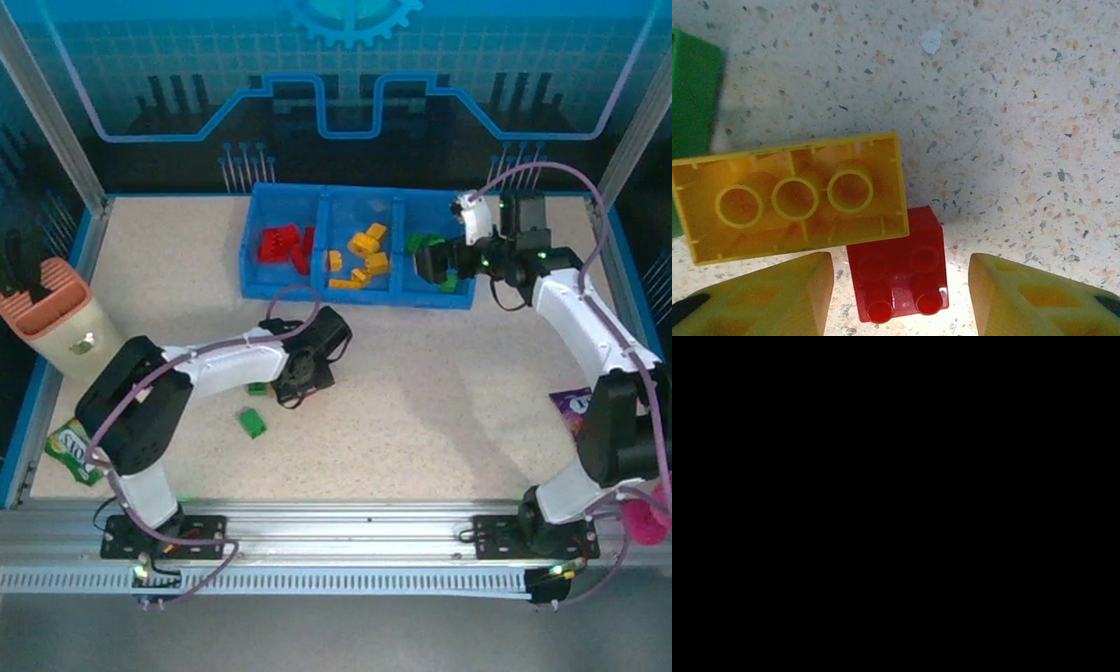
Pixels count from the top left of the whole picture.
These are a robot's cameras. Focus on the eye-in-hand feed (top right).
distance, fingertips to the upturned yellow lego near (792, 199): 4.2 centimeters
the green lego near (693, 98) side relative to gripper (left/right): left
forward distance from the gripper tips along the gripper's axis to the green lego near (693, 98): 1.1 centimeters
